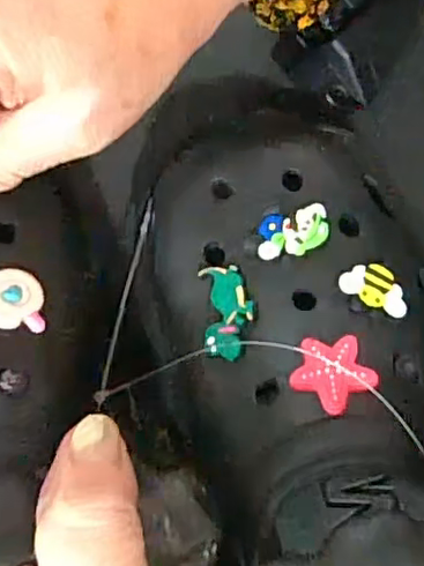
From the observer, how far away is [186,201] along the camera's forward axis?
22.8 cm

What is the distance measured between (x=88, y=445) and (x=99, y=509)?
0.02m

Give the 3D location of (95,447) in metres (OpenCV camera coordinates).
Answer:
(-0.029, 0.042, 0.183)

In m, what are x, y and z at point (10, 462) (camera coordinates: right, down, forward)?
(-0.053, 0.048, 0.194)

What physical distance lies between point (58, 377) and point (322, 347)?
0.266 ft

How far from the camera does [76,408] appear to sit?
0.705 ft

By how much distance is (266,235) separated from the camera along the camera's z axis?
21.9 cm

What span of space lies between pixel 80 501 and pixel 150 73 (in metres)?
0.12

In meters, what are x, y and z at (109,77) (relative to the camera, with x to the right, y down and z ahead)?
(-0.028, -0.058, 0.190)

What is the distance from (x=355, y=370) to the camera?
19.8 centimetres

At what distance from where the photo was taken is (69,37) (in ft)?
0.59

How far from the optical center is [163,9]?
0.630ft

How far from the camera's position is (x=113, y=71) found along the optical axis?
190 millimetres

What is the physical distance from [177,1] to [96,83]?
3.5 cm

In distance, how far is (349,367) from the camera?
199 millimetres

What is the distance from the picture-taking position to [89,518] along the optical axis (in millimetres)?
170

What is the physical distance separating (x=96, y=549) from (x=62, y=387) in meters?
0.06

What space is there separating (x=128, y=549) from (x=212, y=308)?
75 millimetres
